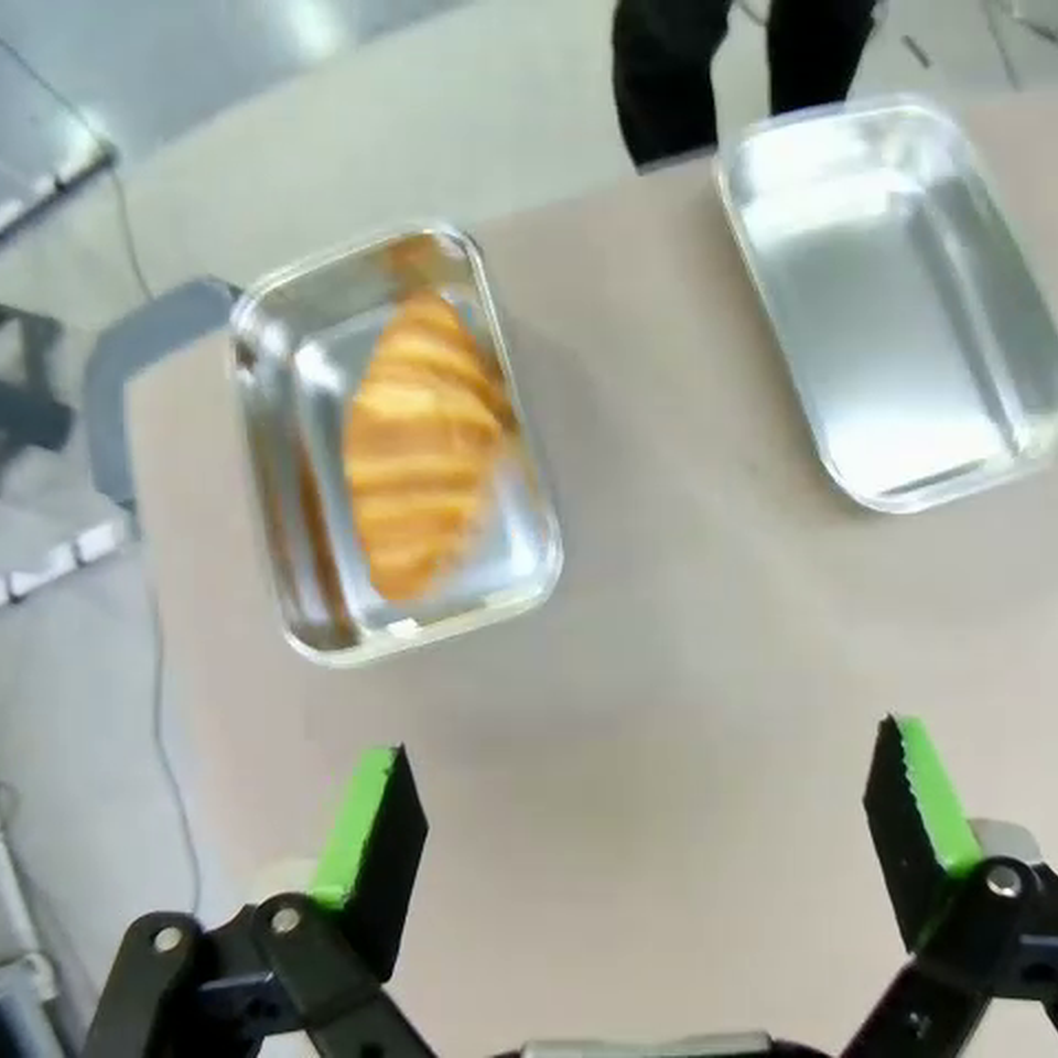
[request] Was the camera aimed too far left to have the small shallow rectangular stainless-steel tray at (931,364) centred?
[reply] Yes.
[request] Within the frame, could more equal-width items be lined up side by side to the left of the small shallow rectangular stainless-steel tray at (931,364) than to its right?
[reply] Yes.
